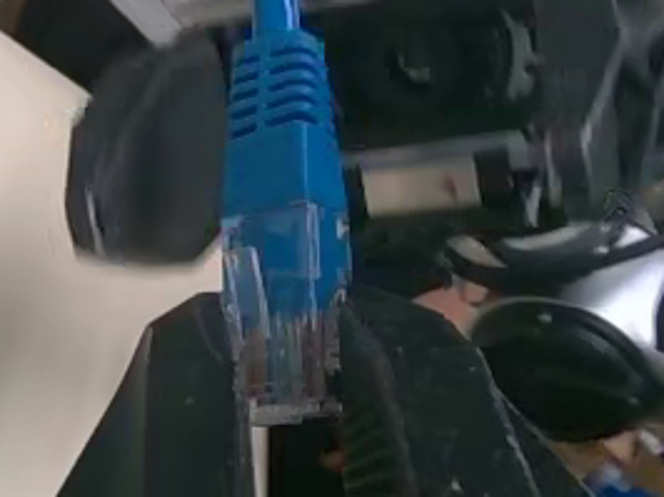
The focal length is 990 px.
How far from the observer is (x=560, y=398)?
13.83 inches

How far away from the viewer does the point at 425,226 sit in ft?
0.63

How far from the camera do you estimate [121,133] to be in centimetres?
13.5

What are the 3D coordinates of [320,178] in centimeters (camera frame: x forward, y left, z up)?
(10.0, 0.1, 0.7)

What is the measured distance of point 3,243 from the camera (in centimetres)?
41.7

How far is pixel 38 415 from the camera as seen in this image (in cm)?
34.9

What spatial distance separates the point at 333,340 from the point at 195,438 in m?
0.02

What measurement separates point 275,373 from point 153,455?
25 millimetres

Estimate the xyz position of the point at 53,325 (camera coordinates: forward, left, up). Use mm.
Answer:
(398, 115, -32)

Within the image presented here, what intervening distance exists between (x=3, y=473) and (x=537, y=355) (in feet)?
0.60

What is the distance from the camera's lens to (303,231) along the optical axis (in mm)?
97

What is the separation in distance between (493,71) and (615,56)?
0.02m

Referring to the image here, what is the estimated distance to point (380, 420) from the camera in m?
0.08

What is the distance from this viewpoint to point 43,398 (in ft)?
1.18

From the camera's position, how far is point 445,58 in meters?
0.17

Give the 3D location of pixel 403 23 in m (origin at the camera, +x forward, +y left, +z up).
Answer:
(0.170, -0.012, 0.039)
